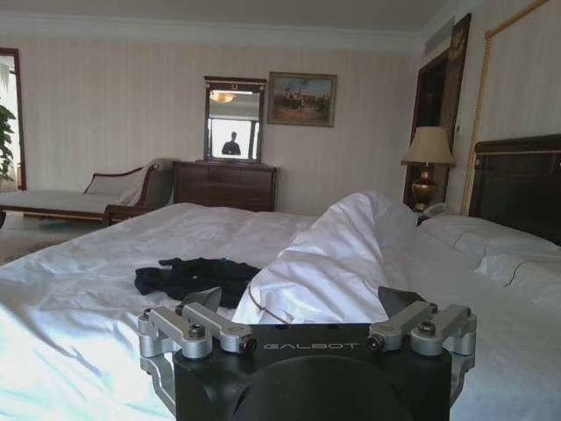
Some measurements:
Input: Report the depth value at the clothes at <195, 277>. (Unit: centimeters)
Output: About 101.6 centimeters
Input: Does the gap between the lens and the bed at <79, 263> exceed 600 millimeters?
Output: Yes
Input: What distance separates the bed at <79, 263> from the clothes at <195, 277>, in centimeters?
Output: About 37.9 centimeters
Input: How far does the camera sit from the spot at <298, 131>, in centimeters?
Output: About 418.8 centimeters
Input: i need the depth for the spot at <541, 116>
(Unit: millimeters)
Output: About 1902 millimeters
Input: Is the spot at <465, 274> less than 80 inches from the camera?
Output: Yes
